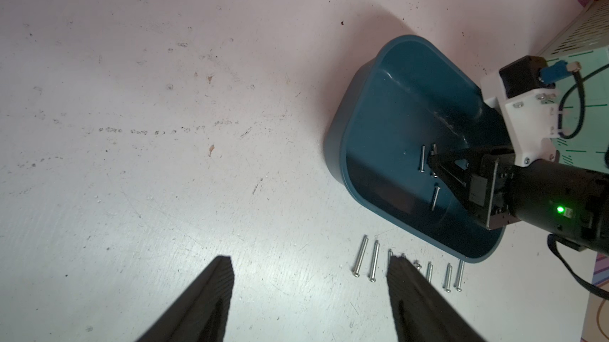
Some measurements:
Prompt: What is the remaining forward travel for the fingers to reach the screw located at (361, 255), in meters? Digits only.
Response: 0.133

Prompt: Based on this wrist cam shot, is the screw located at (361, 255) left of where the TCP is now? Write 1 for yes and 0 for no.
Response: 0

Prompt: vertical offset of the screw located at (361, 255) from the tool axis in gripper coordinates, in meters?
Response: down: 0.161

